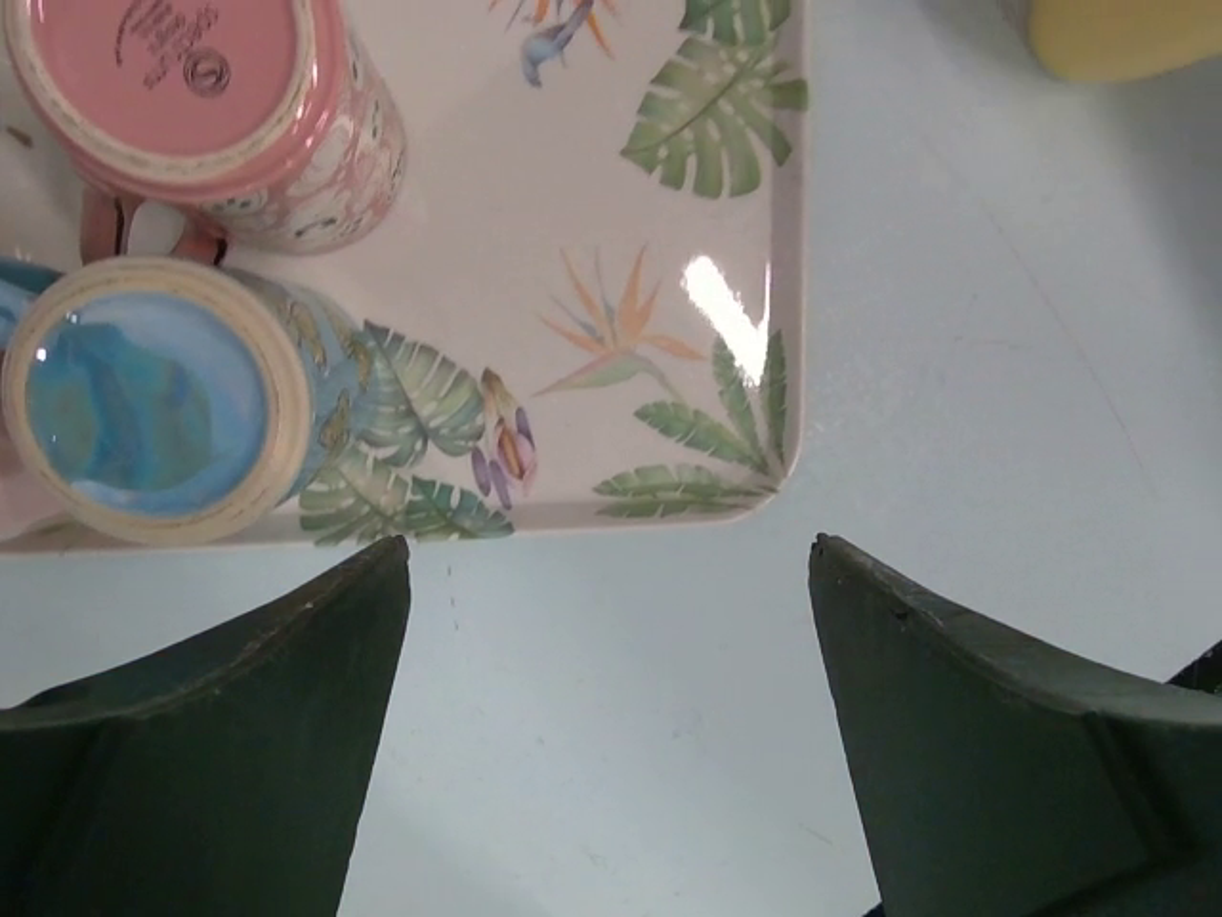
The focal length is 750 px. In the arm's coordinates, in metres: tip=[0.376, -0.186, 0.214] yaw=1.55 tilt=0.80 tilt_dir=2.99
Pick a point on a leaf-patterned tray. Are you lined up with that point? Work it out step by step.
Leaf-patterned tray: pixel (579, 291)
Going straight down, the gripper lands at: (558, 463)
Offset right in the picture ~ 0.010 m
Offset up in the picture ~ 0.077 m
Picture right, in the arm's axes = (cos(yaw), sin(yaw)) = (cos(1.55), sin(1.55)) = (0.021, 1.000)
Picture up, in the arm's axes = (-sin(yaw), cos(yaw)) = (-1.000, 0.021)
Move = offset right * picture right + offset up * picture up = 0.010 * (0.021, 1.000) + 0.077 * (-1.000, 0.021) = (-0.077, 0.012) m
Target = tip + move = (0.376, -0.186) + (-0.077, 0.012) = (0.299, -0.174) m
Distance to move = sqrt((-0.077)**2 + 0.012**2) = 0.078 m
Lined up (within 0.02 m)? 0.078 >= 0.02, so no
